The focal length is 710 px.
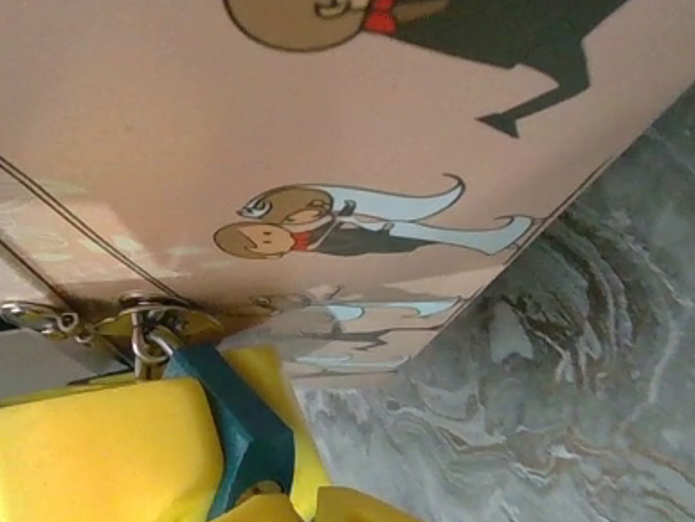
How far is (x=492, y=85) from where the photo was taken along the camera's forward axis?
0.207 feet

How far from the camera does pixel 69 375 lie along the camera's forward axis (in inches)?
6.36

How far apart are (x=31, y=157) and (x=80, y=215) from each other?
0.045ft

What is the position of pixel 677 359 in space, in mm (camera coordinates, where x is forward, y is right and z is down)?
(149, 68, 20)

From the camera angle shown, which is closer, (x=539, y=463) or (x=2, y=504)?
(x=2, y=504)

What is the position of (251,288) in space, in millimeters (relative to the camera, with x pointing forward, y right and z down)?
(109, -15, 4)

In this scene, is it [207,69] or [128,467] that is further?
[128,467]

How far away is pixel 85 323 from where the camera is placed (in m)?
0.115

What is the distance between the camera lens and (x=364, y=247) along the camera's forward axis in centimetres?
9.7

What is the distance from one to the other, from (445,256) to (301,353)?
6.2 cm

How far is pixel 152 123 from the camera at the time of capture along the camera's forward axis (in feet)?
0.202

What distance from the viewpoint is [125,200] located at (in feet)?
0.247

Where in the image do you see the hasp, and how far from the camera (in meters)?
[150,319], 0.112 meters

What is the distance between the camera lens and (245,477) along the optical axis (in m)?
0.094

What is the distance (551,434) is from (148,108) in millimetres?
161

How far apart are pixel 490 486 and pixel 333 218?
0.532 ft

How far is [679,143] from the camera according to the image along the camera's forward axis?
0.478ft

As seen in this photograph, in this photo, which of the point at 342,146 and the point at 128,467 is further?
the point at 128,467
